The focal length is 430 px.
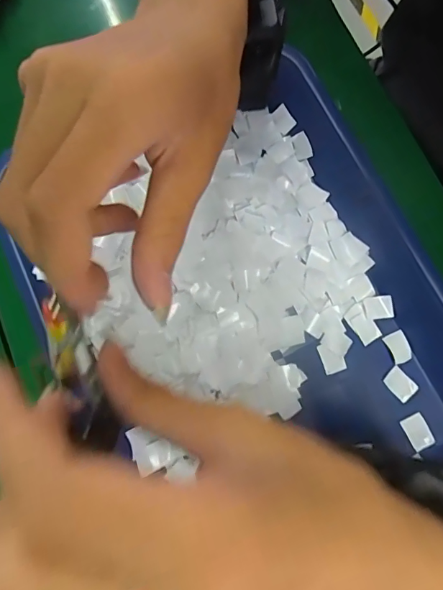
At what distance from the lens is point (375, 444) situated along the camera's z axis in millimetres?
314

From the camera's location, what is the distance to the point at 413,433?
0.313m

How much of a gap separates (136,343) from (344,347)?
5.63 inches

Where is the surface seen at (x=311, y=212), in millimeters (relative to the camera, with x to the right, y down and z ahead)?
(66, -63, 316)

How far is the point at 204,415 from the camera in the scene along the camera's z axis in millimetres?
161

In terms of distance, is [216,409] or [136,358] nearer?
[216,409]

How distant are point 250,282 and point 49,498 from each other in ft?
0.707

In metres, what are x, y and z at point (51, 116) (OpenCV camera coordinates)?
(-0.053, -0.055, 0.124)

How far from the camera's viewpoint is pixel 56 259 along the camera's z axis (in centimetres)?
12.7

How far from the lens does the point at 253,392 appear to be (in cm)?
30.7

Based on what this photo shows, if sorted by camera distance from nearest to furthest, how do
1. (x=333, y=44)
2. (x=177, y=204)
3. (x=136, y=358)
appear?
1. (x=177, y=204)
2. (x=136, y=358)
3. (x=333, y=44)

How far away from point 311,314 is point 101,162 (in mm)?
223

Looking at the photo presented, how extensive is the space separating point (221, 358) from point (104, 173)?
0.654ft

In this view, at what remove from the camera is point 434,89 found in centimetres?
33.7

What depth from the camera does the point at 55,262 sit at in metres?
0.128

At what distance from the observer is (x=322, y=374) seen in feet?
1.030

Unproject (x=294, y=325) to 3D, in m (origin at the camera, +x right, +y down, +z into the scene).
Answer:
(0.050, 0.019, 0.311)

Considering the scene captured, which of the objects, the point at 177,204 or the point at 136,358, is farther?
the point at 136,358

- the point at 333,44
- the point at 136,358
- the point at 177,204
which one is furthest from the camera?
the point at 333,44

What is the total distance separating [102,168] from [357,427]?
0.857 ft

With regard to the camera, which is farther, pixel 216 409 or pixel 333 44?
pixel 333 44

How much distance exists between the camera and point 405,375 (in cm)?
31.5

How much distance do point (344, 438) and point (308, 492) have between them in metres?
0.192
